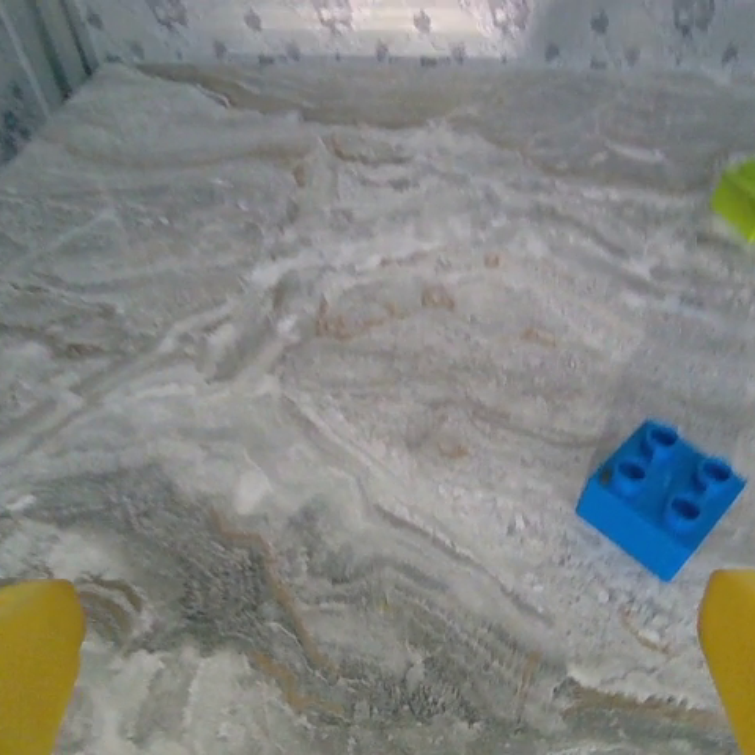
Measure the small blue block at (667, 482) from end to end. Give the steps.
True span ≈ 3.5 cm
Endpoints: (619, 545), (694, 448)
Apparent span = √((694 - 619)² + (545 - 448)²) = 123 px
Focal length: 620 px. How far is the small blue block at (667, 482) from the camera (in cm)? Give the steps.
Distance from the camera = focal length · true span / apparent span = 620 · 3.5 / 123 = 17.6 cm
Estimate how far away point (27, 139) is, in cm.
42.4
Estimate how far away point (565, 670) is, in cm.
15.8
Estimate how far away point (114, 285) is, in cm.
26.5
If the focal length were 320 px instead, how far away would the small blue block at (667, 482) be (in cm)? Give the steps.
Distance from the camera = focal length · true span / apparent span = 320 · 3.5 / 123 = 9.1 cm
